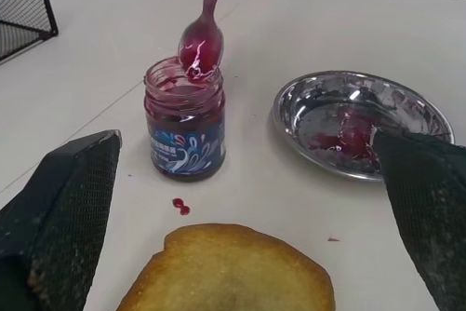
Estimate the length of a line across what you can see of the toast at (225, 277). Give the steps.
True span ≈ 10.2 cm
Opposite edges: (138, 277), (329, 277)
Span in pixels = 329 - 138 = 191 px
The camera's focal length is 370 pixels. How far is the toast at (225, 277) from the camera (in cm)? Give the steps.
Depth = focal length * true span / span in pixels = 370 * 10.2 / 191 = 19.8 cm
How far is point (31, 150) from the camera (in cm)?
30.2
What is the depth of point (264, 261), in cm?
20.3
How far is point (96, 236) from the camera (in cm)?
8.1
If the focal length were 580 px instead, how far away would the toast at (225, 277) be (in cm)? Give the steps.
Depth = focal length * true span / span in pixels = 580 * 10.2 / 191 = 31.0 cm
